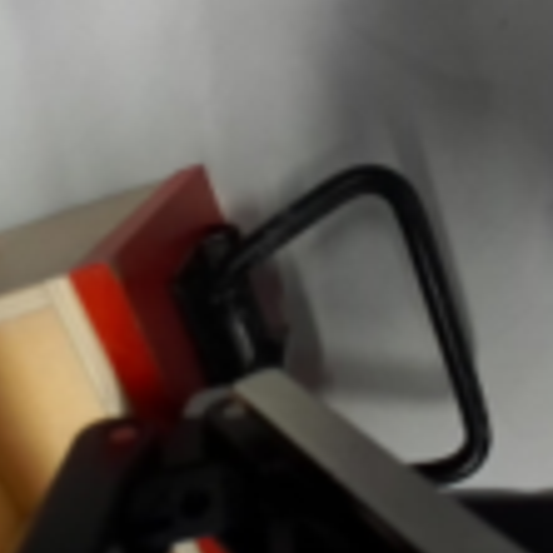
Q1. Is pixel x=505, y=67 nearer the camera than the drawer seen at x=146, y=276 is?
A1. No.

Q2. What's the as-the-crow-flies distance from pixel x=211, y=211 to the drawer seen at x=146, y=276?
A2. About 60 millimetres, straight-line.

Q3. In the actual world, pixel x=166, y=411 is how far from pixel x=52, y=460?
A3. That's roughly 137 millimetres.

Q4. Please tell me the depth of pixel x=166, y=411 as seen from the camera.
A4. Close to 132 millimetres.

